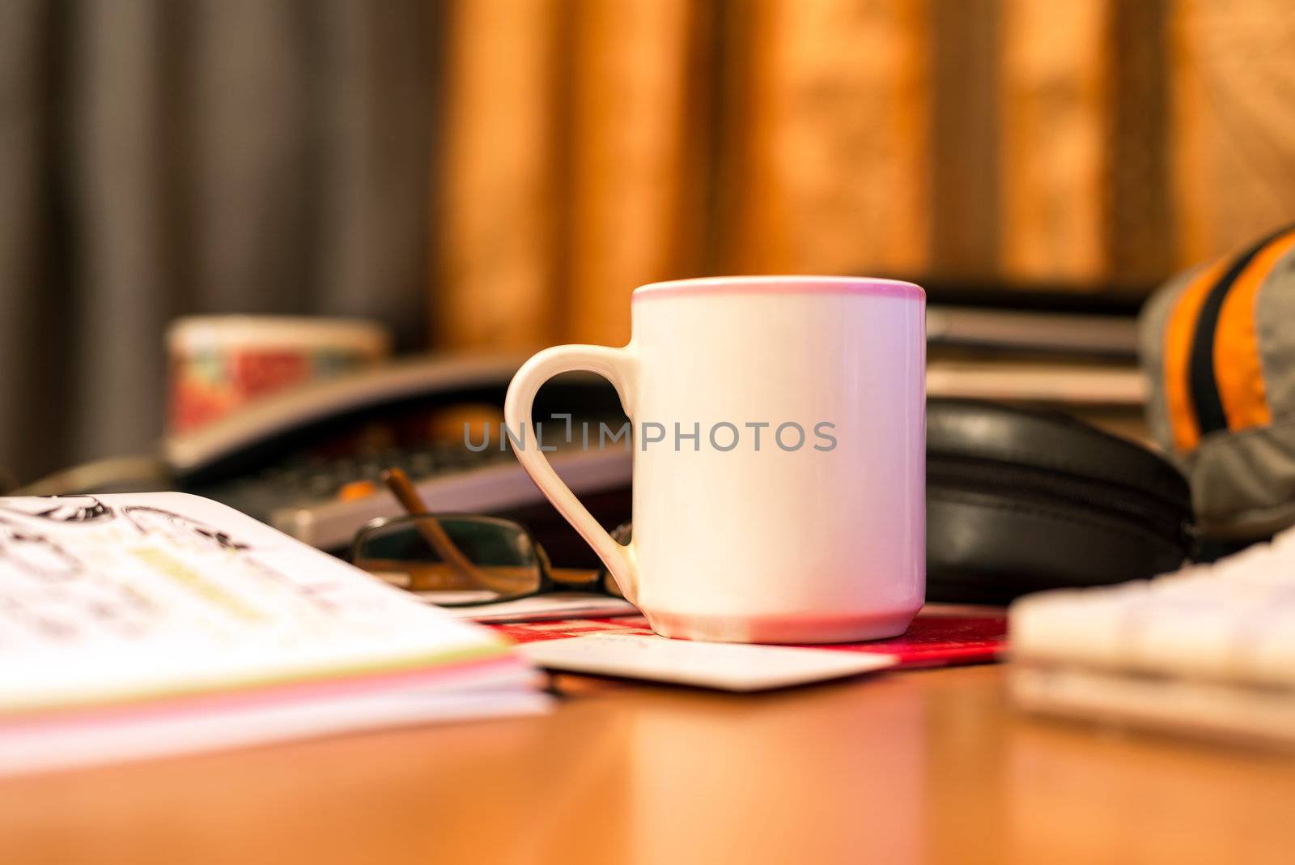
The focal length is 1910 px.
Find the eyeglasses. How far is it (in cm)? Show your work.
Location: (468, 558)
Endpoints: (351, 548), (610, 577)
Apparent span = √((610 − 351)² + (577 − 548)²) = 261 px
Physical span ≈ 8.0 cm
Distance from the camera = focal length × physical span / apparent span = 1910 × 8.0 / 261 = 58.5 cm
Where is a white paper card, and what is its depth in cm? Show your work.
Location: (699, 662)
Endpoints: (518, 649), (897, 662)
Apparent span = √((897 − 518)² + (662 − 649)²) = 379 px
Physical span ≈ 9.4 cm
Distance from the camera = focal length × physical span / apparent span = 1910 × 9.4 / 379 = 47.4 cm
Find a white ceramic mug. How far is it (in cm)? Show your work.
Location: (764, 454)
Endpoints: (683, 280), (850, 637)
Apparent span = √((850 − 683)² + (637 − 280)²) = 394 px
Physical span ≈ 10.4 cm
Distance from the camera = focal length × physical span / apparent span = 1910 × 10.4 / 394 = 50.4 cm
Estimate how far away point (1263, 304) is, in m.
0.633
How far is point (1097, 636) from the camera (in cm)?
40.8
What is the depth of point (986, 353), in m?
0.860
